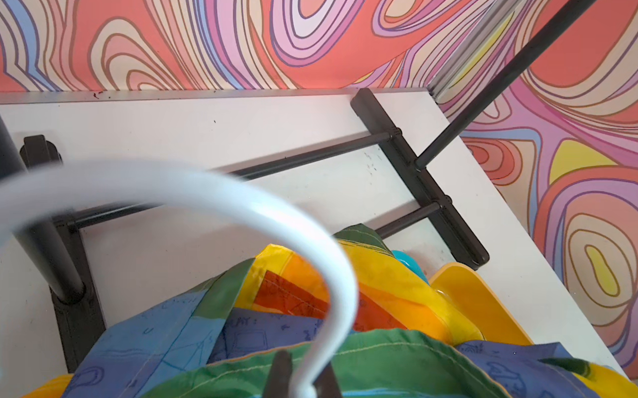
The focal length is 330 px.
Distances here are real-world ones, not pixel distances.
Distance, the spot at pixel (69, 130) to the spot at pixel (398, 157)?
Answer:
0.547 m
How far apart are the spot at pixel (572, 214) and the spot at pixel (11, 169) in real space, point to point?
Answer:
0.876 m
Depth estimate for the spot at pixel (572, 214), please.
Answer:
0.718 m
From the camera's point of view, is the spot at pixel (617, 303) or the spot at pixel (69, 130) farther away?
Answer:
the spot at pixel (617, 303)
